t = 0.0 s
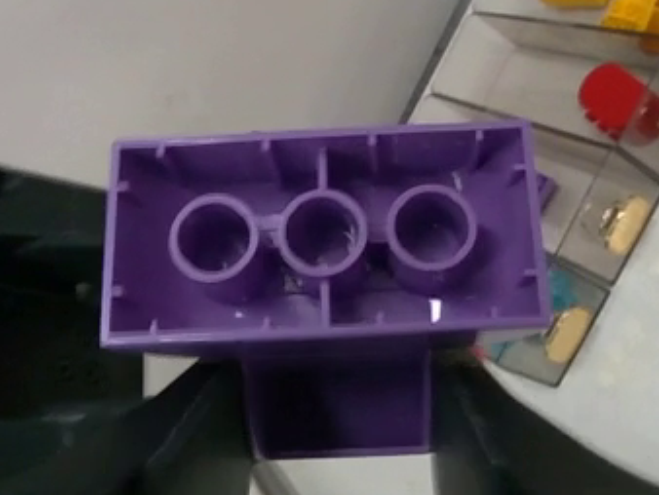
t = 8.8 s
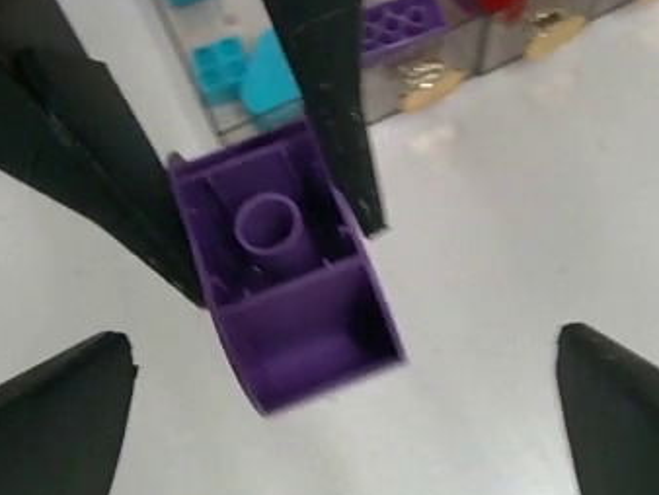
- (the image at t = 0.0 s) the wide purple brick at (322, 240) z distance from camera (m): 0.121
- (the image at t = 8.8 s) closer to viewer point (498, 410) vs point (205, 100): point (498, 410)
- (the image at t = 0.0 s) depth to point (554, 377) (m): 0.520
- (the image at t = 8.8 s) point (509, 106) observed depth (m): 0.464
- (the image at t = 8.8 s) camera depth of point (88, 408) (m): 0.129
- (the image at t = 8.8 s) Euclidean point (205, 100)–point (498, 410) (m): 0.251
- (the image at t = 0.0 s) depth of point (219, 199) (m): 0.116
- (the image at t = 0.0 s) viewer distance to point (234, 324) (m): 0.121
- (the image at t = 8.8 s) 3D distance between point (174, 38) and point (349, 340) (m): 0.376
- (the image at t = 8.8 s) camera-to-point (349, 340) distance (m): 0.169
